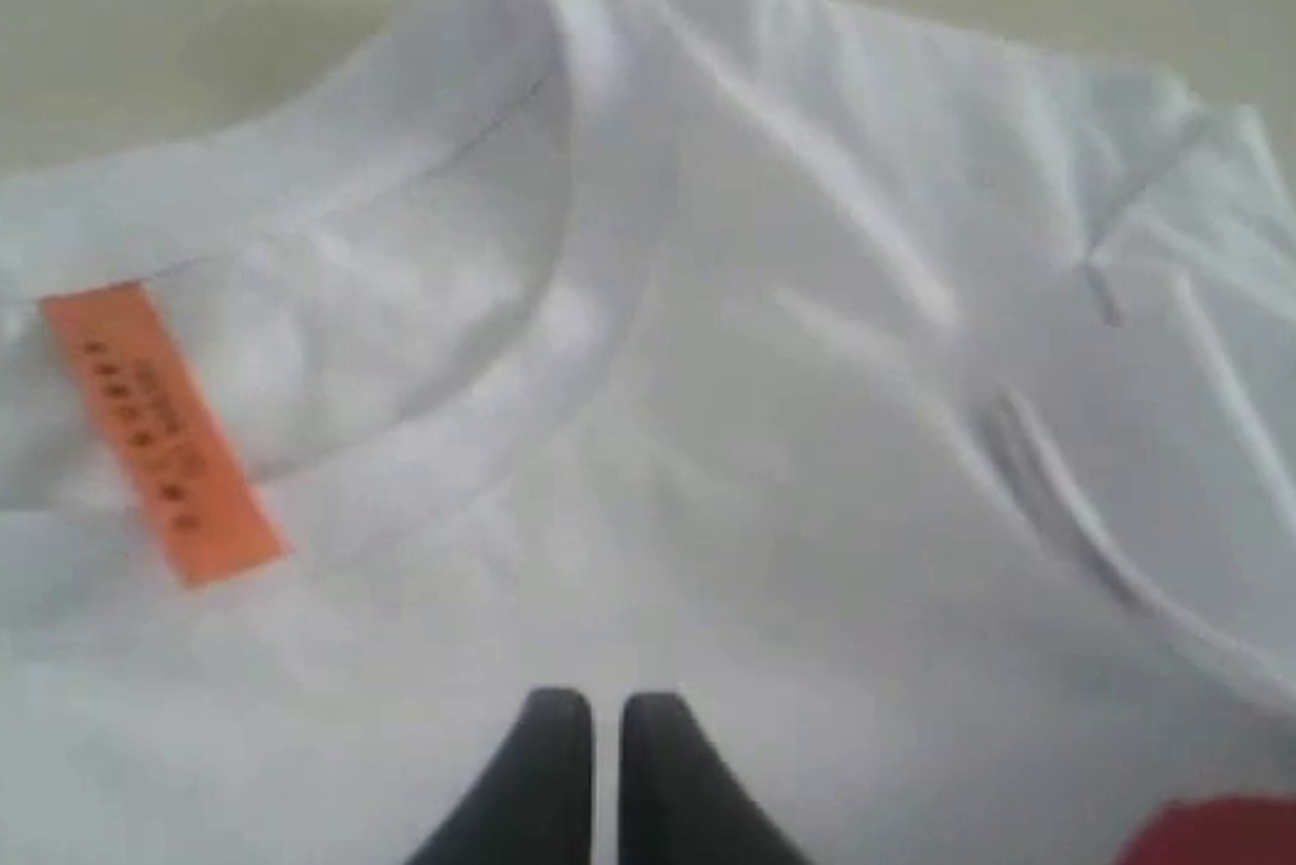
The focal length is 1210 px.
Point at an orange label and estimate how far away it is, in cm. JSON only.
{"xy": [161, 437], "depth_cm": 16.5}
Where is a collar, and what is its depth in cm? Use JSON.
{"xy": [466, 427], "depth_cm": 18.8}
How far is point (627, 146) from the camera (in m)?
0.21
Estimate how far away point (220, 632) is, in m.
0.16
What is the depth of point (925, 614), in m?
0.20
